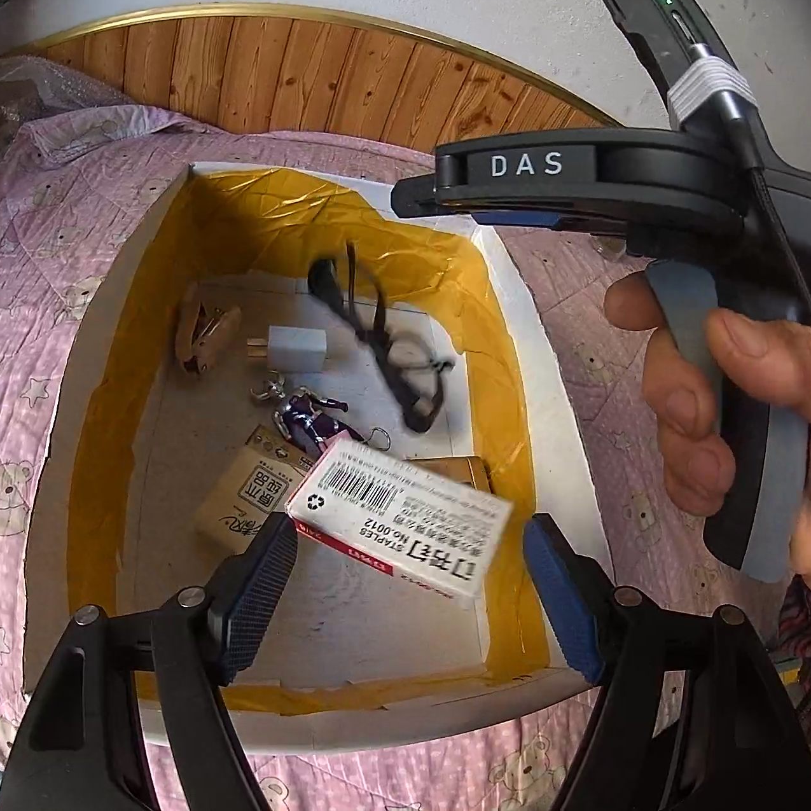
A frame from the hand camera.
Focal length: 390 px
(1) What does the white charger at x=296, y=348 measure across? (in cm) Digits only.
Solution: 3.3
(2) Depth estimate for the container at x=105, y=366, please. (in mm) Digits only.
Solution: 148
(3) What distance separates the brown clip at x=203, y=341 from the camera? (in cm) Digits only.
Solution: 24.5
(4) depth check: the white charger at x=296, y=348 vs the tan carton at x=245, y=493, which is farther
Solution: white charger
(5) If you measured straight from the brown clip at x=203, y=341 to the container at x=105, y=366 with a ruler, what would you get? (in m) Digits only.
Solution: 0.101
